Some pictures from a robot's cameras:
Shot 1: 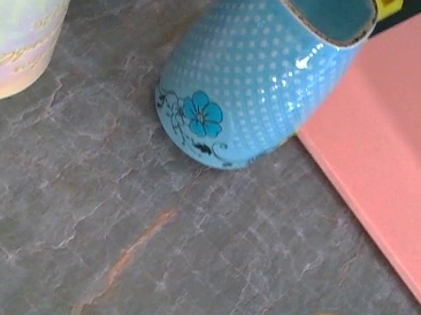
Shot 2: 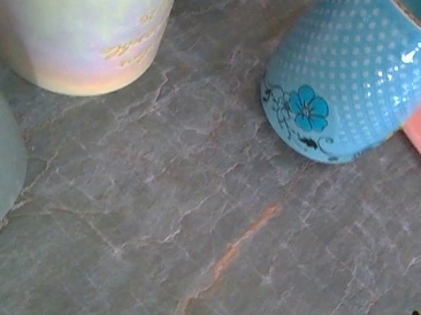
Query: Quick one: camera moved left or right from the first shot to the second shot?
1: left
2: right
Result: 1
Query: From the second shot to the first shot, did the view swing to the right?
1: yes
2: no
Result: 1
